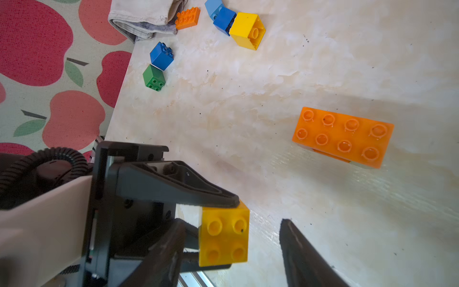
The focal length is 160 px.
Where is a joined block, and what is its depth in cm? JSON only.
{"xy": [223, 229], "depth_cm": 10.2}
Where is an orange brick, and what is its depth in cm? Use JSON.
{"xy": [351, 139], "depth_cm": 12.6}
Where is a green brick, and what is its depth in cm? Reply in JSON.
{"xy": [153, 77], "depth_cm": 35.7}
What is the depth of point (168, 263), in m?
0.08
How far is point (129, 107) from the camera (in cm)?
46.0
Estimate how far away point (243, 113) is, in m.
0.25
